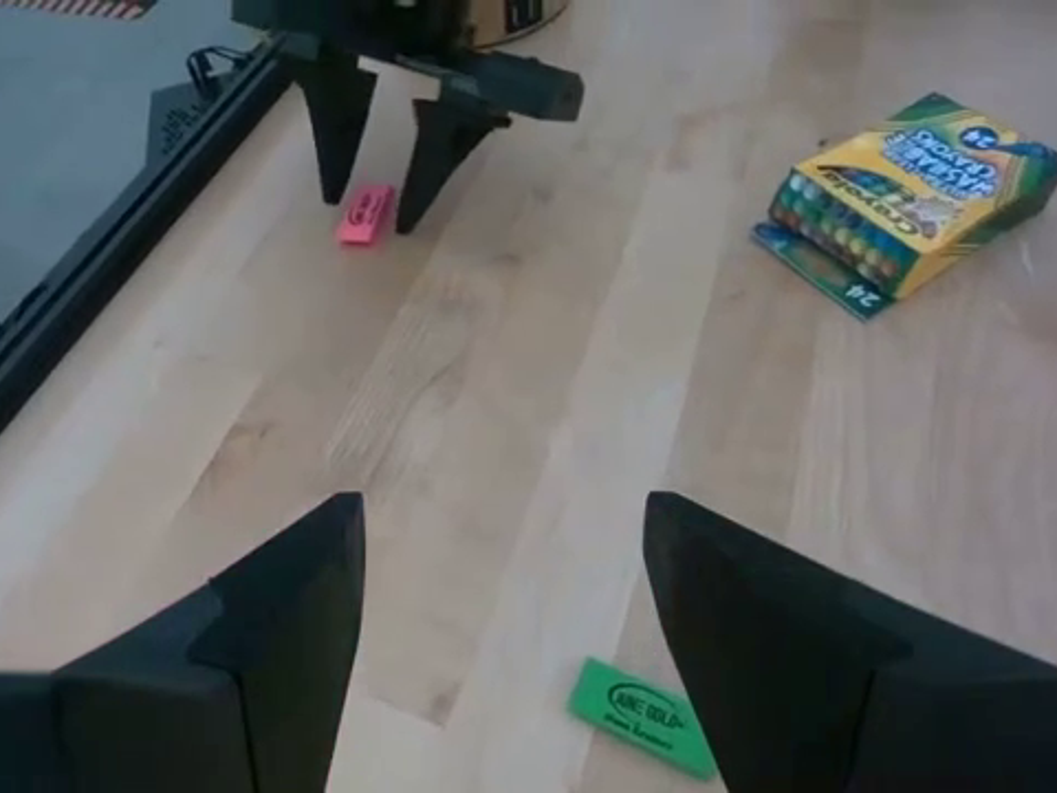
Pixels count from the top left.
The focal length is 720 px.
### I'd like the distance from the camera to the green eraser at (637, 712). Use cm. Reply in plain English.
Along the camera's viewing axis, the green eraser at (637, 712) is 23.1 centimetres out.

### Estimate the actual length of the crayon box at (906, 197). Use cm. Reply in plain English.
Taking its longest dimension, the crayon box at (906, 197) measures about 11.8 centimetres.

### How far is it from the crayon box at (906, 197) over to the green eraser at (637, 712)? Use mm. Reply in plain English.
The actual distance between the crayon box at (906, 197) and the green eraser at (637, 712) is close to 256 millimetres.

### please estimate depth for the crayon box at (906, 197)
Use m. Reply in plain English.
Looking through the camera, the crayon box at (906, 197) is about 0.317 metres away.

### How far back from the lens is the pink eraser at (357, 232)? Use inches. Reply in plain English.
Measured from the camera, the pink eraser at (357, 232) is 15.0 inches away.

